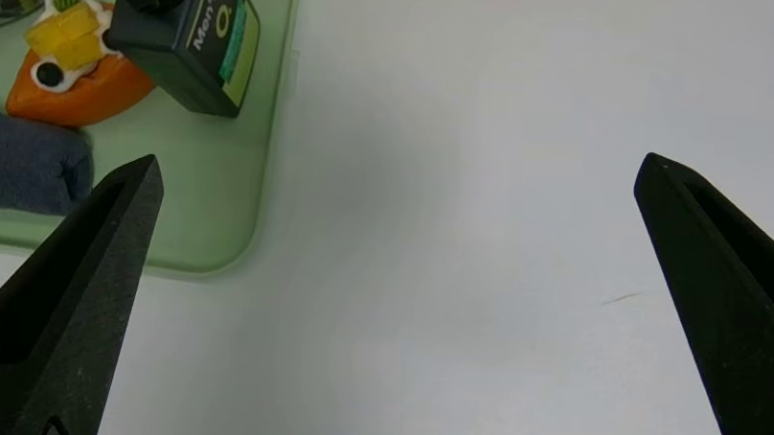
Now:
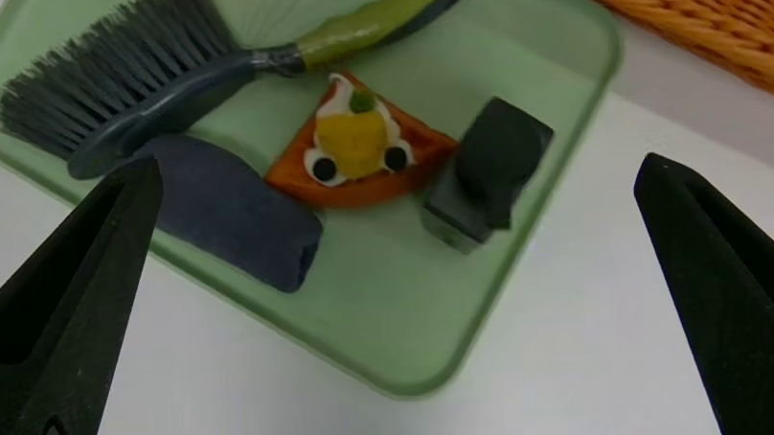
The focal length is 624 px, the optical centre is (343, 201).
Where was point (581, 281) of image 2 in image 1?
[349, 101]
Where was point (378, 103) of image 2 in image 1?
out of view
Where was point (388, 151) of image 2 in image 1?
[104, 34]
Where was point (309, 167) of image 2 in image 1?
[36, 78]
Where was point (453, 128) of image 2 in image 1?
hidden
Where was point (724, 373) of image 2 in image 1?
on the gripper
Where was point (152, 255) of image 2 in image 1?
out of view
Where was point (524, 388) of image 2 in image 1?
[330, 220]
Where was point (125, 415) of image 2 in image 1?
out of view
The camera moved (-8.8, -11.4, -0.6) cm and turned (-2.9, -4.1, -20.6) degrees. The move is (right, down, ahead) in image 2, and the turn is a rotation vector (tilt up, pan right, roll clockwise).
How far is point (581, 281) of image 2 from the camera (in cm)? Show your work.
Same point in image 1: (349, 101)
Lens distortion: small
Without the rotation = (349, 101) rotated by (2.9, 4.1, 20.6) degrees = (434, 85)
Parallax in y = 85 - 281 = -196 px
Pixels from centre = 85 - 201 = -116 px
Depth = (focal length * move down - pixels from centre * move ahead) / parallax = (624 * (-11.4) - (-116) * (-0.6)) / (-196) = (-7113.6 - 69.6) / (-196) = -7183.2 / (-196) = 36.6 cm
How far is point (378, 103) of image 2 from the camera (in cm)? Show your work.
Same point in image 1: out of view, so can't triangulate
Estimated depth ≈ 35.0 cm
